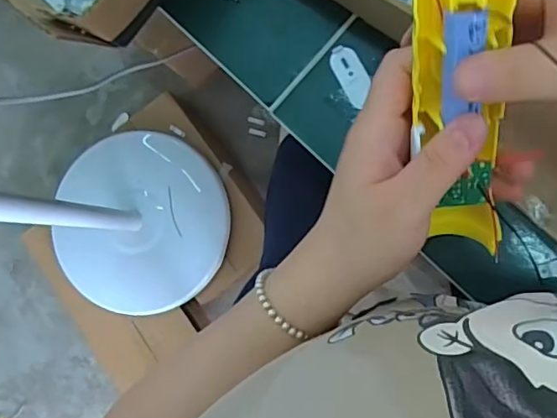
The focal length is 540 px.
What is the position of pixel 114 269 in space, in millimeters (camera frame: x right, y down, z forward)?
(-324, 119, 1083)

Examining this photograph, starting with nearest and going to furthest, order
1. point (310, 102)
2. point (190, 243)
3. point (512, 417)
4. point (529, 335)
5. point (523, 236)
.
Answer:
point (512, 417) < point (529, 335) < point (523, 236) < point (310, 102) < point (190, 243)

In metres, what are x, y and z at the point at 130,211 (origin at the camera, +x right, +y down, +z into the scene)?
(-0.291, 0.004, 1.075)

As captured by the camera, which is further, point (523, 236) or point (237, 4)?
point (237, 4)

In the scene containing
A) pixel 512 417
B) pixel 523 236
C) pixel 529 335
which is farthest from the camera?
pixel 523 236

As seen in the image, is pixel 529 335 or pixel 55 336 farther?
pixel 55 336

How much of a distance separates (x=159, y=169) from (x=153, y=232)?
122 mm

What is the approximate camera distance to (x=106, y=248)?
42.69 inches

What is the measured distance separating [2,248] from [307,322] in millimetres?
1129

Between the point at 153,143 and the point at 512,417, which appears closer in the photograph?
the point at 512,417

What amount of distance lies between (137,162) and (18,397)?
2.038 feet

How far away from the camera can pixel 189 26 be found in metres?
0.423

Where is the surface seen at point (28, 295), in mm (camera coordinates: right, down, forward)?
(-561, 194, 1234)

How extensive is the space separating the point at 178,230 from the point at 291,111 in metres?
0.684

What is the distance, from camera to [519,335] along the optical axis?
0.216 m

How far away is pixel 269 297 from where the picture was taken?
298 mm

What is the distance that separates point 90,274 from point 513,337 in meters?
0.993

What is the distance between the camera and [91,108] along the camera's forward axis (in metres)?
1.182

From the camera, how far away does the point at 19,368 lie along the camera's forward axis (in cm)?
123.8

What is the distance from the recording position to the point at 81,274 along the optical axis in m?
1.092

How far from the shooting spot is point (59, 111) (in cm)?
115.0

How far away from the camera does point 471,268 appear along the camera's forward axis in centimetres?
38.4

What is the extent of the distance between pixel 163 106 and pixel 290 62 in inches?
29.61
